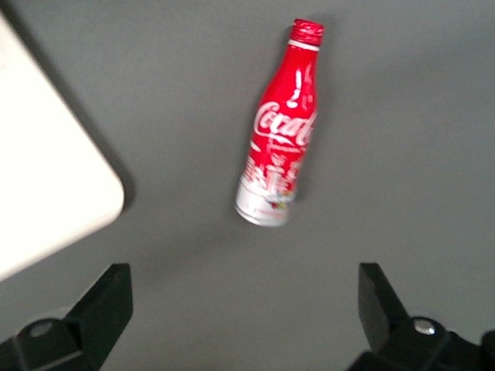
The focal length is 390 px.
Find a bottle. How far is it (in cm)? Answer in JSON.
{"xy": [286, 114], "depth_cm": 32.6}
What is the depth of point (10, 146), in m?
0.372
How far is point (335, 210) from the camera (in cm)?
41.5
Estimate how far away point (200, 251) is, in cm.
42.0
